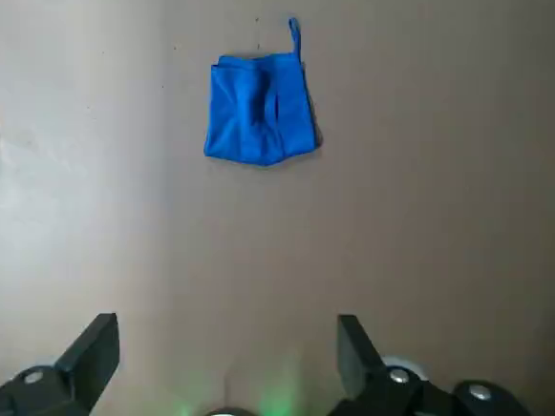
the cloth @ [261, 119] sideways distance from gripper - Right by 2.2 cm
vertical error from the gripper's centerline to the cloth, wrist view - Up by 10.9 cm
